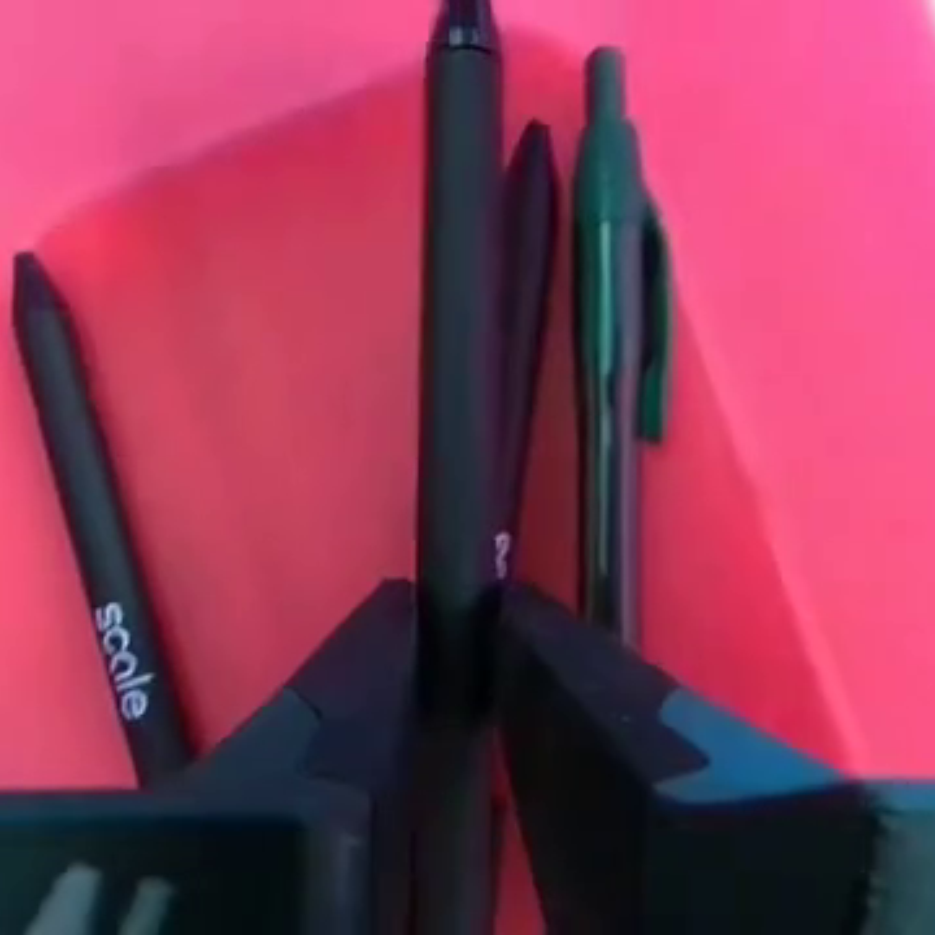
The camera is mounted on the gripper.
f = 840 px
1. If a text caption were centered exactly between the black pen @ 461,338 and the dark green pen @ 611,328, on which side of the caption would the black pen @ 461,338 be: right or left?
left
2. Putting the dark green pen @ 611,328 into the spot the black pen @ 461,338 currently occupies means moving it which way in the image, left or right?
left
